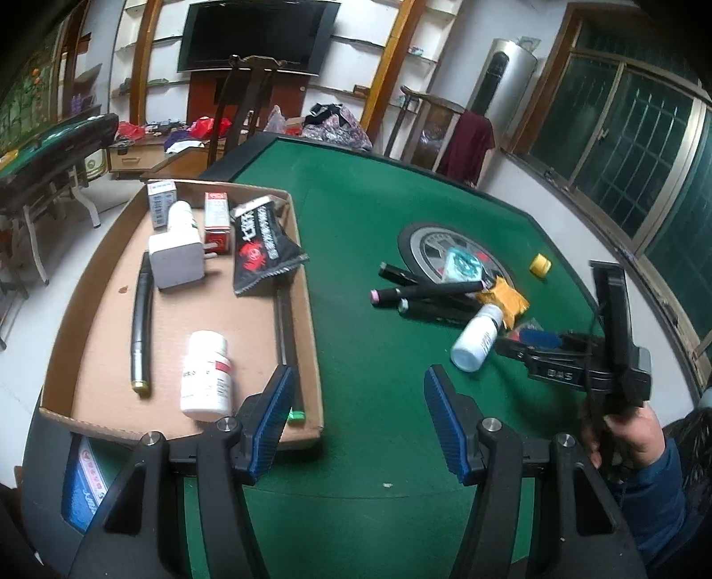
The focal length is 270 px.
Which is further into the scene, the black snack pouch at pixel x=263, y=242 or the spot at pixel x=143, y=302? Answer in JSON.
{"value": "black snack pouch at pixel x=263, y=242"}
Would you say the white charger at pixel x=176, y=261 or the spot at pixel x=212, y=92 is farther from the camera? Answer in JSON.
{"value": "spot at pixel x=212, y=92"}
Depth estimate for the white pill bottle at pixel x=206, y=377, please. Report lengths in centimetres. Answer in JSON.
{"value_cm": 14.3}
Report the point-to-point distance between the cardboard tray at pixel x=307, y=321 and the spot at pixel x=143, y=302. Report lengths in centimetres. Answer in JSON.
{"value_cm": 14.3}
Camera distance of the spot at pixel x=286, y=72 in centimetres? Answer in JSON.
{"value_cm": 144.2}
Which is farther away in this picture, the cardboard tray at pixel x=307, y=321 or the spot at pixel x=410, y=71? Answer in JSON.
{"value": "spot at pixel x=410, y=71"}
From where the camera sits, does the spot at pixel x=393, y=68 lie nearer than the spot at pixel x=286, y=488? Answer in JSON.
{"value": false}
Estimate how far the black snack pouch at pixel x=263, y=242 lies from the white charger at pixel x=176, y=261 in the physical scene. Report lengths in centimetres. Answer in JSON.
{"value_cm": 8.1}
